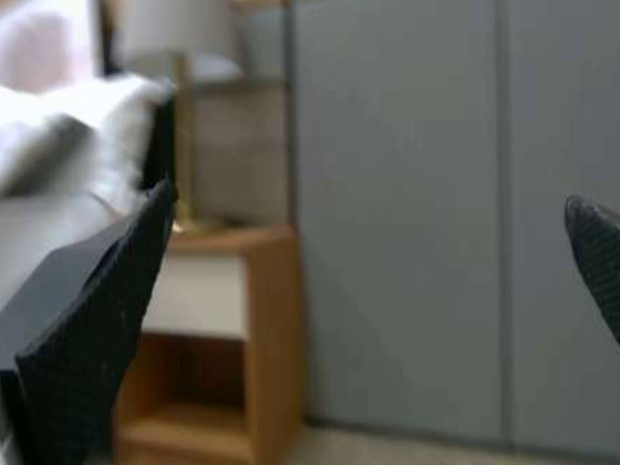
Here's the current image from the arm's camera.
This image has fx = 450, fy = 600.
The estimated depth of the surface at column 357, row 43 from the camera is 117 cm.
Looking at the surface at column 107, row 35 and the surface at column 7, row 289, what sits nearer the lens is the surface at column 7, row 289.
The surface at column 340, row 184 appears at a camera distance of 121 cm.
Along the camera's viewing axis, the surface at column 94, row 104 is 125 cm out.
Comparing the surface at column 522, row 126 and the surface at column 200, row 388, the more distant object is the surface at column 200, row 388.
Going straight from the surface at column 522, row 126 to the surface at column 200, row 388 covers 103 cm.
